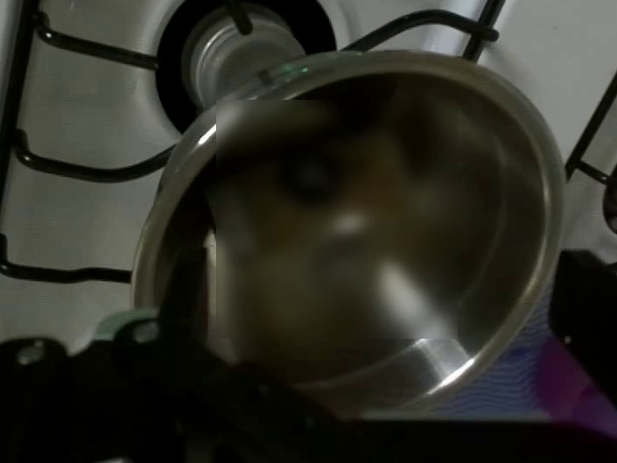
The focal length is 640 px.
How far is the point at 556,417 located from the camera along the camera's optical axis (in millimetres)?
438

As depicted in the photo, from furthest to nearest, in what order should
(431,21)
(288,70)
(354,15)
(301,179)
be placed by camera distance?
(354,15) → (431,21) → (301,179) → (288,70)

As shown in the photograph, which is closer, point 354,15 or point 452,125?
point 452,125

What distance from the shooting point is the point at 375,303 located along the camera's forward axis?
0.324 metres

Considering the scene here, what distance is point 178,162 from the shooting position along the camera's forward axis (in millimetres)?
210

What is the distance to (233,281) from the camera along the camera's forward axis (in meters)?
0.294

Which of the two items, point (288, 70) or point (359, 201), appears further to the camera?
point (359, 201)

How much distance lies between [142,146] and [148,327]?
243 mm

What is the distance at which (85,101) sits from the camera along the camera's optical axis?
315 mm

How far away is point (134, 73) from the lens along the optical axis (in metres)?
0.319

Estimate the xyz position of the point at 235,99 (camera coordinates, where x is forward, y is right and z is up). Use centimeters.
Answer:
(20.9, -2.4, 4.4)

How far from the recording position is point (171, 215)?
219 mm

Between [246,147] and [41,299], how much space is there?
0.168 metres

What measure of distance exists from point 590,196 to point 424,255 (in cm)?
20.6

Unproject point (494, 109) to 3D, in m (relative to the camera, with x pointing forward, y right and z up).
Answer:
(0.243, 0.069, 0.045)

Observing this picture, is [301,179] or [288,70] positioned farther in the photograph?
[301,179]

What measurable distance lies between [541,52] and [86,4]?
0.251m

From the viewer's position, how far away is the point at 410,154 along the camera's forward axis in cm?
30.4

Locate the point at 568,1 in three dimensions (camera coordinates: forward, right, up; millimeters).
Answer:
(363, 143, 128)

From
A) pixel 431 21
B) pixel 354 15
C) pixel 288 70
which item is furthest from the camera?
pixel 354 15

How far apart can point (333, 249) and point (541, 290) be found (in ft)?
0.304

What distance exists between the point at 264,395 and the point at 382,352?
236mm

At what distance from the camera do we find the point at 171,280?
0.135 m
